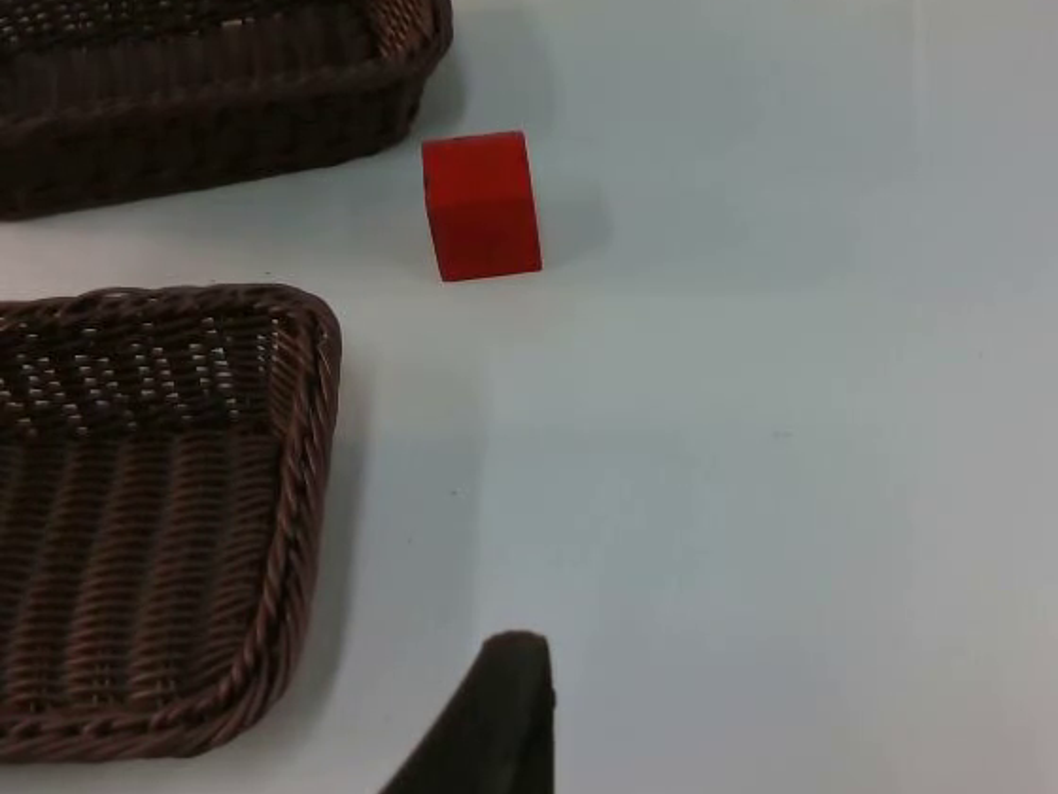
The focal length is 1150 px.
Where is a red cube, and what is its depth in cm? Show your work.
Location: (480, 203)
Endpoints: (472, 136), (489, 277)
Span in pixels = sqrt((489 - 472)^2 + (277 - 136)^2) = 142 px
Physical span ≈ 6.7 cm
Distance = focal length * physical span / span in pixels = 1150 * 6.7 / 142 = 54.3 cm
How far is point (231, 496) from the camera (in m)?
0.466
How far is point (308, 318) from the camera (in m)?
0.454
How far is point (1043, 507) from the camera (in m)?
0.458
